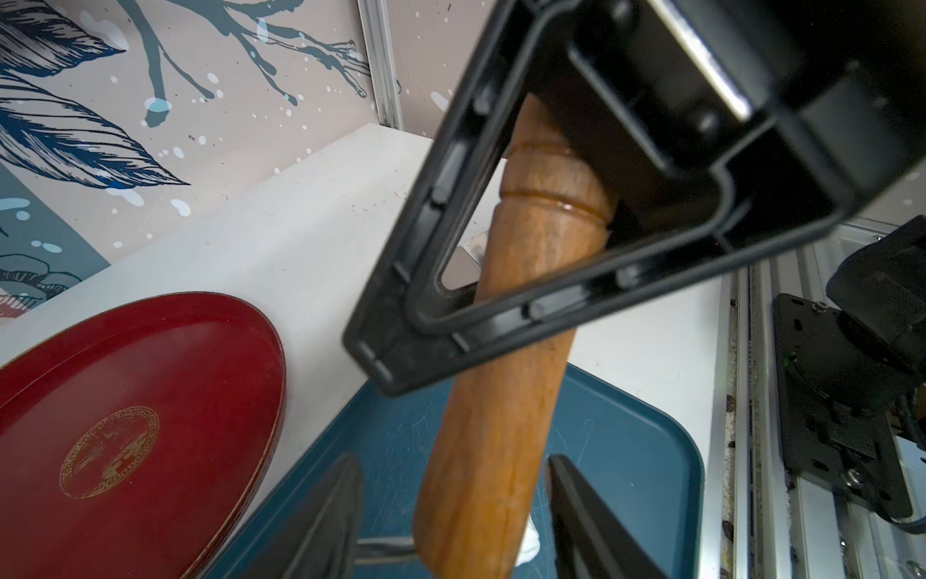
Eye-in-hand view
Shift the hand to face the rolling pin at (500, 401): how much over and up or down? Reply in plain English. 0.9 cm to the right and 3.6 cm up to line up with the rolling pin at (500, 401).
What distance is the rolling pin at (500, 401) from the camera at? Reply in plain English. Roughly 6.9 cm.
